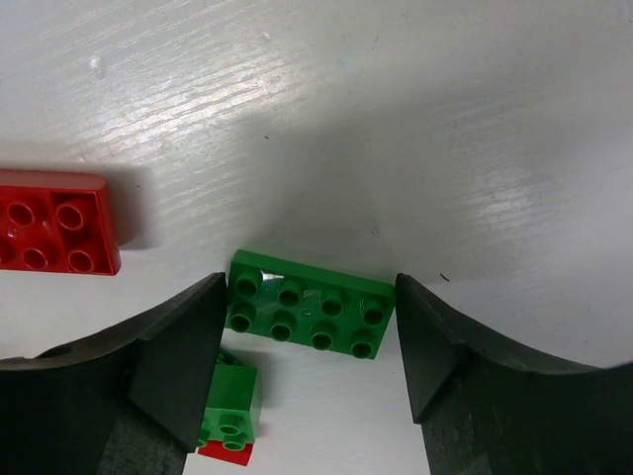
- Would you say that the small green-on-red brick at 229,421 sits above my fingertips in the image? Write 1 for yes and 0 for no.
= 0
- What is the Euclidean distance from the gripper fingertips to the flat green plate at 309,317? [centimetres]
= 1.2
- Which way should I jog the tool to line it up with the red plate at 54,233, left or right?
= left
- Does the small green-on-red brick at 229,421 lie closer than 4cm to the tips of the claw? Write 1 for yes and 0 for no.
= 0
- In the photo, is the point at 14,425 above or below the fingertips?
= below
